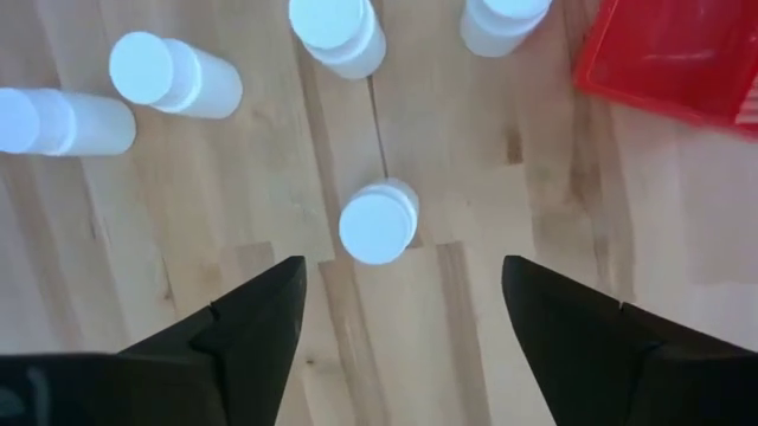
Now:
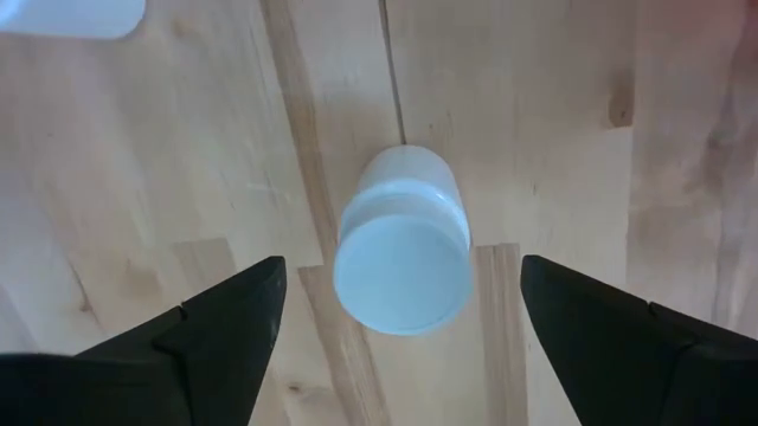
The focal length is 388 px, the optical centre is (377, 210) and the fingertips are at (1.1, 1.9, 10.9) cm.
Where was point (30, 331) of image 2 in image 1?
[124, 316]
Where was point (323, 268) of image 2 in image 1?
[335, 262]
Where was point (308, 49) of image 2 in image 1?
[330, 123]
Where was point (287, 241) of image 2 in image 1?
[310, 243]
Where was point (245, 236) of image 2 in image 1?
[284, 239]
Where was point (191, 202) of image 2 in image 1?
[251, 217]
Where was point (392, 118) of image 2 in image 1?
[379, 161]
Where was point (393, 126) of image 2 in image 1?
[380, 166]
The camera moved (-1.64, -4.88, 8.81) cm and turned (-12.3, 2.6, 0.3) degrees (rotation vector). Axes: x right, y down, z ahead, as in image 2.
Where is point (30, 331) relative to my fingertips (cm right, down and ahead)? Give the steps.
In image 1: (124, 316)
Lens distortion: small
Without the rotation = (124, 316) rotated by (12.3, -2.6, -0.3) degrees = (108, 233)
Parallax in y = 233 − 331 = -98 px
Pixels from centre = 233 − 210 = 23 px
Depth = (focal length × move down − pixels from centre × move ahead) ÷ parallax = (388 × (-4.88) − 23 × 8.81) ÷ (-98) = (-1893.44 − 202.63) ÷ (-98) = -2096.07 ÷ (-98) = 21.4 cm
Right of the camera ≈ -19.4 cm
Down from the camera ≈ 6.8 cm
Offset = (right, down, depth) − fingertips = (-19.4, 6.8, 21.4) − (1.1, 1.9, 10.9) = (-20.5, 4.9, 10.5) cm
Between the fingers? no
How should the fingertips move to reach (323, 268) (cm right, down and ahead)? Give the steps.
In image 1: (335, 262)
Lens distortion: small
Without the rotation = (335, 262) rotated by (12.3, -2.6, -0.3) degrees = (317, 179)
Parallax in y = 179 − 268 = -89 px
Pixels from centre = 179 − 210 = -31 px
Depth = (focal length × move down − pixels from centre × move ahead) ÷ parallax = (388 × (-4.88) − (-31) × 8.81) ÷ (-89) = (-1893.44 − (-273.11)) ÷ (-89) = -1620.33 ÷ (-89) = 18.2 cm
Right of the camera = (x − centre x) × depth ÷ focal length = (323 − 377) × 18.2 ÷ 388 = -2.5 cm
Down from the camera = (y − centre y) × depth ÷ focal length = (268 − 210) × 18.2 ÷ 388 = 2.7 cm
Offset = (right, down, depth) − fingertips = (-2.5, 2.7, 18.2) − (1.1, 1.9, 10.9) = (-3.6, 0.8, 7.3) cm
Between the fingers? no
